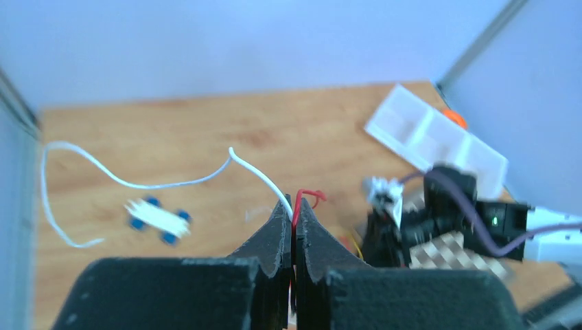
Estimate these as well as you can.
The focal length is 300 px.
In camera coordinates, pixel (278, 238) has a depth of 91mm.
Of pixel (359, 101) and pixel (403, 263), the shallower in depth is pixel (403, 263).
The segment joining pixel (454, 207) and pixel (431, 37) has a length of 622mm.
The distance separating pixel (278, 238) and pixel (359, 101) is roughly 851mm.
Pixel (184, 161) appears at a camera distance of 644mm.
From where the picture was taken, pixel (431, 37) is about 848mm away.
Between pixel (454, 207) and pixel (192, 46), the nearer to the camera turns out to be pixel (454, 207).
